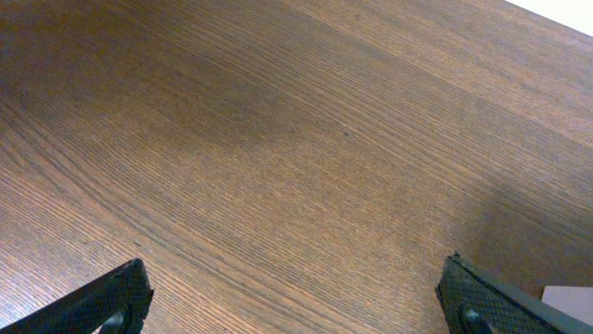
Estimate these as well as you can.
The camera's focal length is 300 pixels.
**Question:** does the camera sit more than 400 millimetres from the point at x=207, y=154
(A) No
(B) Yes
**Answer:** A

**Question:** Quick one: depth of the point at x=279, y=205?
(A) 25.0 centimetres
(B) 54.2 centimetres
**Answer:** A

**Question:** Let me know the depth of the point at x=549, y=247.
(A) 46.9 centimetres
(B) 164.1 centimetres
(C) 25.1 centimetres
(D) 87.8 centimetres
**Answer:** C

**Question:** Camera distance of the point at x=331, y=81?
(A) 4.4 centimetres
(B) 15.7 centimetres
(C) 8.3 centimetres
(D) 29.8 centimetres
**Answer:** D

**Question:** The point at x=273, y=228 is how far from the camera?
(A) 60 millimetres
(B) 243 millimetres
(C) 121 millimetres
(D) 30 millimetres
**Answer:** B

